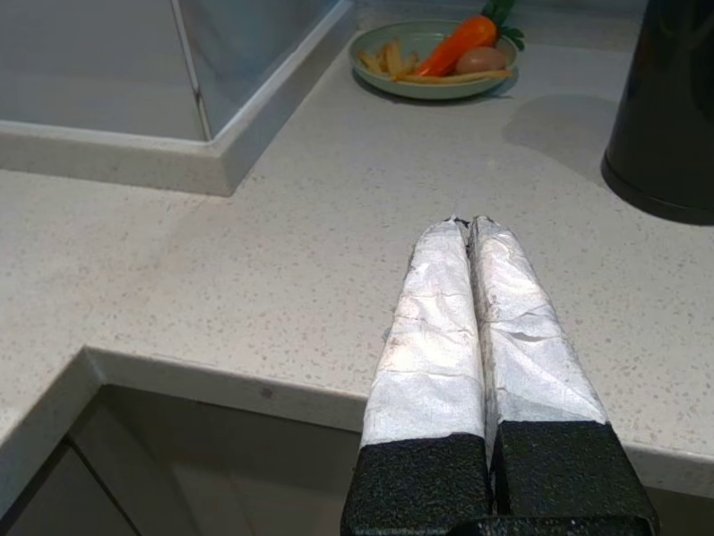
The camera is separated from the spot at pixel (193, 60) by 18 inches.
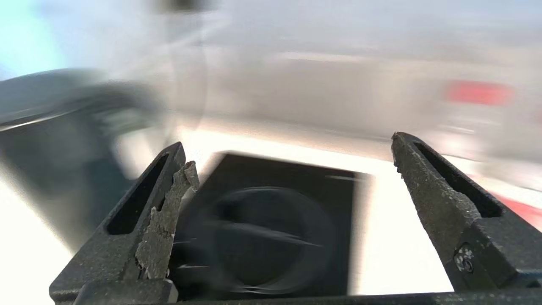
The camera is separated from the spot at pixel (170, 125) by 24 inches.
